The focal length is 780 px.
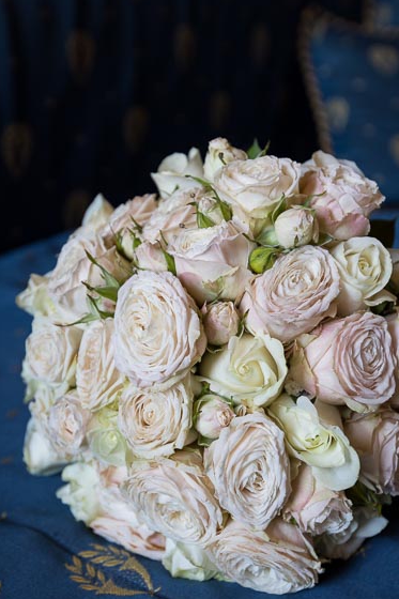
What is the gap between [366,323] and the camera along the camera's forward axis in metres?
0.56

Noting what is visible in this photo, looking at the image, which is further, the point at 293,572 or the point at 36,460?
the point at 36,460

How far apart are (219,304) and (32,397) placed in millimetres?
259

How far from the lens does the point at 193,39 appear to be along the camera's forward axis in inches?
69.0

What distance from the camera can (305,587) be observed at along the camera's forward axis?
62 cm

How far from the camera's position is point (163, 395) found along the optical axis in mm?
570

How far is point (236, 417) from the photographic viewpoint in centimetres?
56

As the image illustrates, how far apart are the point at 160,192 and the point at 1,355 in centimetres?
45

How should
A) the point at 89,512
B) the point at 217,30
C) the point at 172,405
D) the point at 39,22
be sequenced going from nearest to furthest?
1. the point at 172,405
2. the point at 89,512
3. the point at 39,22
4. the point at 217,30

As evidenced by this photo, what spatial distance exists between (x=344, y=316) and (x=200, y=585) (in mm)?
256

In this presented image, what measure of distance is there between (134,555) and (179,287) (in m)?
0.26

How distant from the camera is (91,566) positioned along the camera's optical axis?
664mm

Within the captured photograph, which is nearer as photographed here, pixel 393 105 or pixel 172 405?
pixel 172 405

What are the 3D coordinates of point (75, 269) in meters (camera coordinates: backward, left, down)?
(-0.63, 0.10, -0.02)

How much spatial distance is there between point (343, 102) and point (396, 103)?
11cm

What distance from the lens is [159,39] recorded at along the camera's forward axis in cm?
168

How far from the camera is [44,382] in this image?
65 cm

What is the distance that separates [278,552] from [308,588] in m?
0.10

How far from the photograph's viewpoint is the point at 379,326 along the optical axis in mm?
570

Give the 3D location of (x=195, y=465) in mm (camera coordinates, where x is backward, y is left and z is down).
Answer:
(-582, 3, 125)

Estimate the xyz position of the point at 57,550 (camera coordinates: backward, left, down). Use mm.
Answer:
(-685, 126, 223)

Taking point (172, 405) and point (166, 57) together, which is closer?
point (172, 405)

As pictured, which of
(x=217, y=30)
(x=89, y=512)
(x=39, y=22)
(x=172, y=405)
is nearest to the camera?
(x=172, y=405)
